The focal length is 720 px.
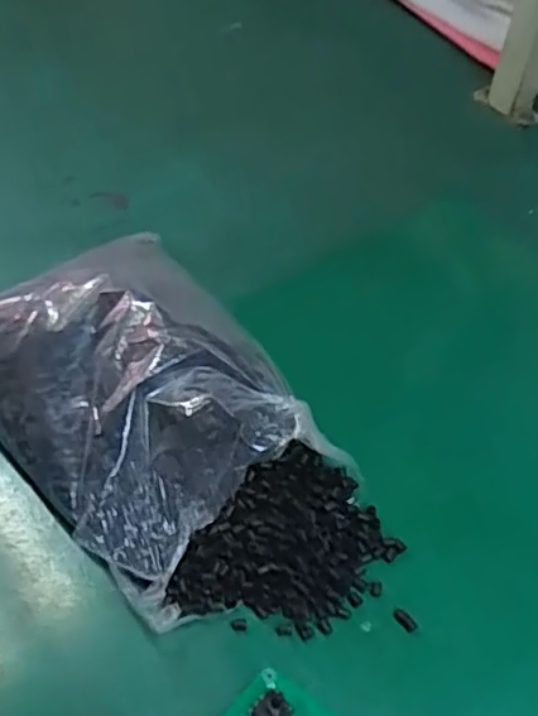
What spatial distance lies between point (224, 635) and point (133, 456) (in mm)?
123

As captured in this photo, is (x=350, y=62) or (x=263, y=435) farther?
(x=350, y=62)

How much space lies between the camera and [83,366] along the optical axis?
1.619 ft

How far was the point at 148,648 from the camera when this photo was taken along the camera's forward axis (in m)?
0.427

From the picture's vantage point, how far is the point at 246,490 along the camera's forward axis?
19.16 inches

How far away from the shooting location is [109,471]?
0.437m

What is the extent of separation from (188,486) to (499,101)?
679 millimetres

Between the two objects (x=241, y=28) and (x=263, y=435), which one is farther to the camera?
(x=241, y=28)

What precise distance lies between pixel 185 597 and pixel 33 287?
26.6 centimetres

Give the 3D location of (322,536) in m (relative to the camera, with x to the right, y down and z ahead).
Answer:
(0.035, 0.116, 0.461)

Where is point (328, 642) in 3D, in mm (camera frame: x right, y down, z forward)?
(36, 174, 428)

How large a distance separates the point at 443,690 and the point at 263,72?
0.867 meters

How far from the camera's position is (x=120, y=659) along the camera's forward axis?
42.4cm

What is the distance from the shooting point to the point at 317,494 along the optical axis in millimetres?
481

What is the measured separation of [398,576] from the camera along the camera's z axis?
46.0cm

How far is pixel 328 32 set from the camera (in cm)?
107.3

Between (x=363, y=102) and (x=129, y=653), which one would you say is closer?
(x=129, y=653)

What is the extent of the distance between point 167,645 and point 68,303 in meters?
0.249

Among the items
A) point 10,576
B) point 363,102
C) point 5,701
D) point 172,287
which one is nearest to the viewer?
point 5,701

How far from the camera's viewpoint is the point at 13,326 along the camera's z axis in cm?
53.1

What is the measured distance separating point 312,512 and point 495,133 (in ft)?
1.974

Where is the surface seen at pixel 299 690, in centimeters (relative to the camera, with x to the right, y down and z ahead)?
(1.8, 19.4, 40.7)

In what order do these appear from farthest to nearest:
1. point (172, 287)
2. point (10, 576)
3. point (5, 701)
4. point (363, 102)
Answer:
point (363, 102) > point (172, 287) > point (10, 576) > point (5, 701)
